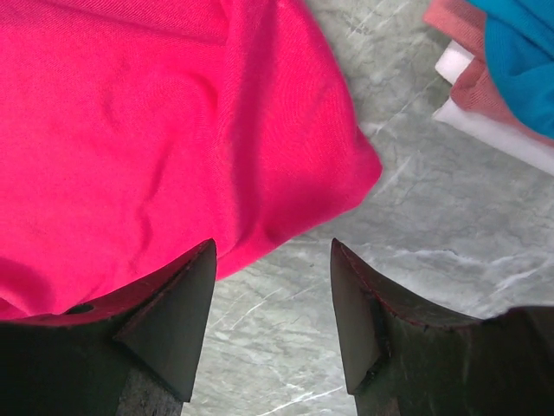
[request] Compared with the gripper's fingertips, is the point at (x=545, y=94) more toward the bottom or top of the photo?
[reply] top
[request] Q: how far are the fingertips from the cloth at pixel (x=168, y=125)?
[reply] 0.076 m
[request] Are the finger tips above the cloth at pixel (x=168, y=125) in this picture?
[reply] no
